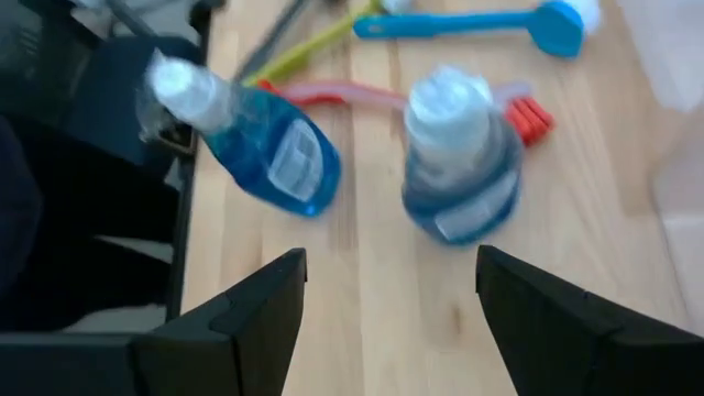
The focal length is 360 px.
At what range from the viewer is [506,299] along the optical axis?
86mm

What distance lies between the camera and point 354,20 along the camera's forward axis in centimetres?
33.9

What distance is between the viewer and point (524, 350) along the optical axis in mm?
80

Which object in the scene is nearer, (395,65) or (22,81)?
(395,65)

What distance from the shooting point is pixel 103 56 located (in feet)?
3.484

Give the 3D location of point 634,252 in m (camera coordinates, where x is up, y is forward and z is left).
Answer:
(-0.032, 0.229, -0.181)

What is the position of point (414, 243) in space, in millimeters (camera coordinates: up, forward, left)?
(-33, 281, -47)

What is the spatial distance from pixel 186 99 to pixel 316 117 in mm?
176

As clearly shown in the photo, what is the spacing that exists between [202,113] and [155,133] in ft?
0.661

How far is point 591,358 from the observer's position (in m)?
0.060

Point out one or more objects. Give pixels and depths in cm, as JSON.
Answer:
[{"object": "upright bottle", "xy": [462, 165], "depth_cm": 14.4}]

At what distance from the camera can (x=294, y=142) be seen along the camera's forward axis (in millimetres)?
255

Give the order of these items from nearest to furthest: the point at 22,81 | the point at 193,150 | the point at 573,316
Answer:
the point at 573,316 → the point at 193,150 → the point at 22,81

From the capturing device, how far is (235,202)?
0.355 meters

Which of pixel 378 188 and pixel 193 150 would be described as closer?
pixel 378 188

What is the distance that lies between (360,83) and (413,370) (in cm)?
25.0

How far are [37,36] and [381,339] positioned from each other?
52.05 inches

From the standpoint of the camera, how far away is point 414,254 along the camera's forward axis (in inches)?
11.00
